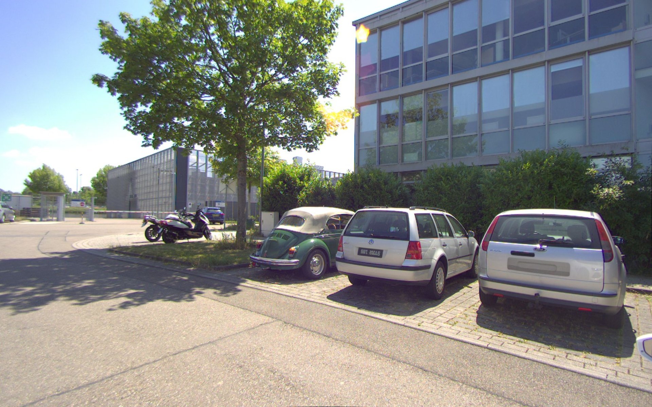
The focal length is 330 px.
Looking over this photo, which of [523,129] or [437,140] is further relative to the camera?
[437,140]

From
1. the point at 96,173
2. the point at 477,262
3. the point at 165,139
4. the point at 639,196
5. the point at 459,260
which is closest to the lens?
the point at 477,262

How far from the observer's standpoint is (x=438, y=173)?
1197cm

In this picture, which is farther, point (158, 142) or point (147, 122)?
point (158, 142)

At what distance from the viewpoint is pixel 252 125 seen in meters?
9.51

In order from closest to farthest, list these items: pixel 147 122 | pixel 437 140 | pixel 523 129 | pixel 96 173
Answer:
pixel 147 122, pixel 523 129, pixel 437 140, pixel 96 173

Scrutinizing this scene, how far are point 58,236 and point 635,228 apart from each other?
19.1 meters

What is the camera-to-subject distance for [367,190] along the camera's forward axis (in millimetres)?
12440

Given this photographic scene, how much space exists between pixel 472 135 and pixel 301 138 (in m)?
7.63

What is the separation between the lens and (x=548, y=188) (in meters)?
9.06

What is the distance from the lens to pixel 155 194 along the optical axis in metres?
46.2

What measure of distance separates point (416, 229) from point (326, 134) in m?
6.89

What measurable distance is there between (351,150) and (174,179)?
1282 inches

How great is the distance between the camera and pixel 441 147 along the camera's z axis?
15.1 meters

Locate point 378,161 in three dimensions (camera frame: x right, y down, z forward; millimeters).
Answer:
(2517, -2181, 16966)

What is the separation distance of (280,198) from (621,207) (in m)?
11.5

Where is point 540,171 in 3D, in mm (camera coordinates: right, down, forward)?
(5781, -919, 9123)

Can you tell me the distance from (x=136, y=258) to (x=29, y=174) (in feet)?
263

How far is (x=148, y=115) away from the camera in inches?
377

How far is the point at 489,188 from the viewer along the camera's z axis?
1022 centimetres

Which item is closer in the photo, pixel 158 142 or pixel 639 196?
pixel 639 196

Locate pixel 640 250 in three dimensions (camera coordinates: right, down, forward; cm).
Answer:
(777, 107, 831)

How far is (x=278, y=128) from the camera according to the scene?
11071 mm
